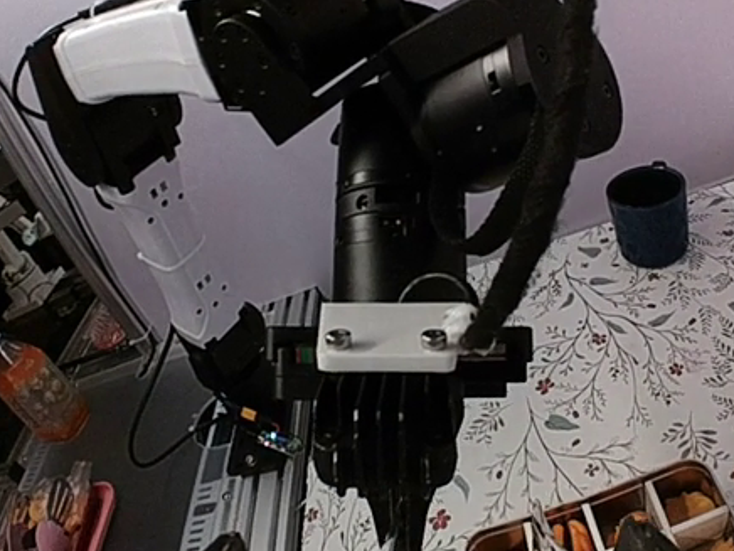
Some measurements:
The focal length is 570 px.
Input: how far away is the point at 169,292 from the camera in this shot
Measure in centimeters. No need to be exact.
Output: I'd say 52 cm.
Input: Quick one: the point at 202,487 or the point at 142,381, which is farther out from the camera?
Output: Farther: the point at 142,381
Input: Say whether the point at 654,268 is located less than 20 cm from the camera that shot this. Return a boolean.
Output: false
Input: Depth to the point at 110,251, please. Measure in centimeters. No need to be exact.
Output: Around 80 cm.
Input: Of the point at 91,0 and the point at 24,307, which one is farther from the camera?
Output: The point at 24,307, by depth.
